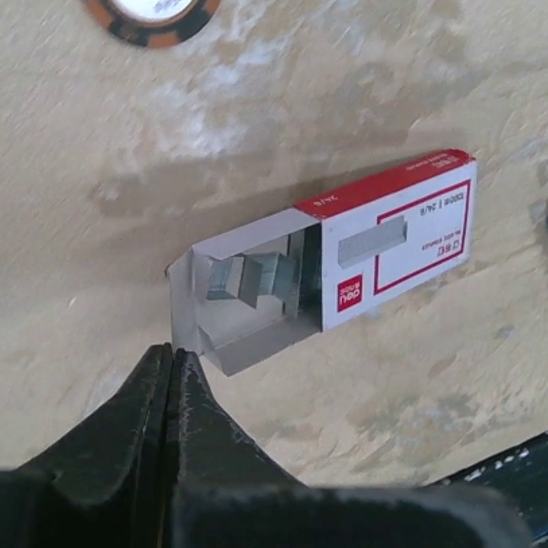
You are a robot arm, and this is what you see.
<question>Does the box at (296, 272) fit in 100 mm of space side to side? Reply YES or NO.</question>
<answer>YES.</answer>
